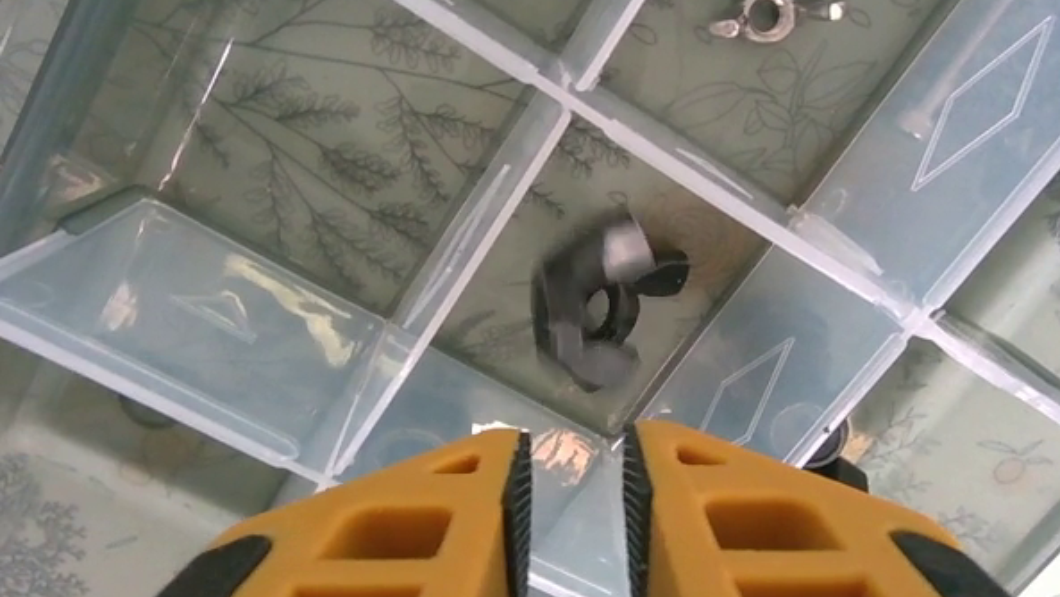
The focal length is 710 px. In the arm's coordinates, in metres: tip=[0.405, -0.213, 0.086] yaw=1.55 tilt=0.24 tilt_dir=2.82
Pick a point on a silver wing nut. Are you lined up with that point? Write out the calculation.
Silver wing nut: at (769, 11)
Where the gripper would land: (556, 286)
Offset right in the image ≈ 0.048 m
Offset up in the image ≈ 0.060 m
Image right, in the arm's axes = (cos(yaw), sin(yaw)) = (cos(1.55), sin(1.55)) = (0.021, 1.000)
Image up, in the arm's axes = (-sin(yaw), cos(yaw)) = (-1.000, 0.021)
Move = offset right × image right + offset up × image up = 0.048 × (0.021, 1.000) + 0.060 × (-1.000, 0.021) = (-0.059, 0.049) m
Goal = tip + move = (0.405, -0.213) + (-0.059, 0.049) = (0.346, -0.164) m
Distance to move = √((-0.059)² + 0.049²) = 0.077 m
Lined up (within 0.02 m)? 0.077 ≥ 0.02, so no
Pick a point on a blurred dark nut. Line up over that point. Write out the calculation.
Blurred dark nut: at (599, 302)
Where the gripper would land: (556, 286)
Offset right in the image ≈ 0.010 m
Offset up in the image ≈ -0.006 m
Image right, in the arm's axes = (cos(yaw), sin(yaw)) = (cos(1.55), sin(1.55)) = (0.021, 1.000)
Image up, in the arm's axes = (-sin(yaw), cos(yaw)) = (-1.000, 0.021)
Move = offset right × image right + offset up × image up = 0.010 × (0.021, 1.000) + (-0.006) × (-1.000, 0.021) = (0.006, 0.010) m
Goal = tip + move = (0.405, -0.213) + (0.006, 0.010) = (0.411, -0.203) m
Distance to move = √(0.006² + 0.010²) = 0.012 m
Already lined up (within 0.02 m)? 0.012 < 0.02, so yes
